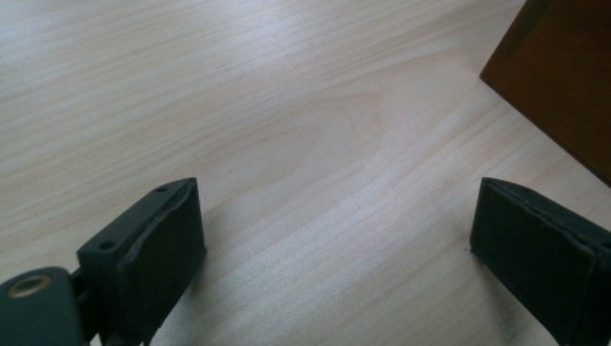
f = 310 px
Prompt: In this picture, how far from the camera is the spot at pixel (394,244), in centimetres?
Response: 10.3 cm

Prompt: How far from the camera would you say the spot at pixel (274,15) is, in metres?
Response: 0.156 m

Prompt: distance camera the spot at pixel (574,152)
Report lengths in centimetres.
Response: 11.4 cm

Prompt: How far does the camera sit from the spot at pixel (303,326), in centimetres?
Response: 9.1 cm

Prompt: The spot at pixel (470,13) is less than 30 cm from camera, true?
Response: yes

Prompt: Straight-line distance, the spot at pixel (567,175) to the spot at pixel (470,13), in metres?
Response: 0.093 m

